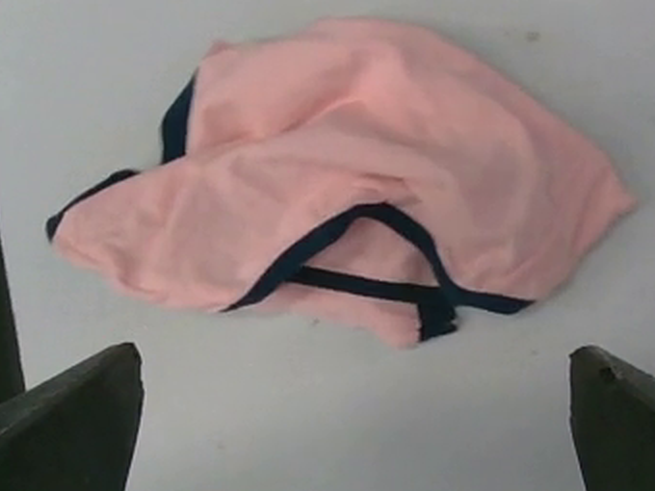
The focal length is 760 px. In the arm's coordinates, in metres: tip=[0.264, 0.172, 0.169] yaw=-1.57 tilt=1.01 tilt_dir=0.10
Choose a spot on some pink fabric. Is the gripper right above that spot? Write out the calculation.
Pink fabric: at (334, 118)
Going straight down, the gripper lands at: (418, 364)
Gap right in the image: about -0.032 m
Gap up in the image: about 0.099 m
Image right, in the arm's axes = (cos(yaw), sin(yaw)) = (cos(-1.57), sin(-1.57)) = (0.001, -1.000)
Image up, in the arm's axes = (-sin(yaw), cos(yaw)) = (1.000, 0.001)
Move = gap right * image right + gap up * image up = -0.032 * (0.001, -1.000) + 0.099 * (1.000, 0.001) = (0.099, 0.032) m
Goal = tip + move = (0.264, 0.172) + (0.099, 0.032) = (0.363, 0.204) m
Distance to move = sqrt(0.099^2 + 0.032^2) = 0.104 m
Lined up (within 0.02 m)? 0.104 >= 0.02, so no
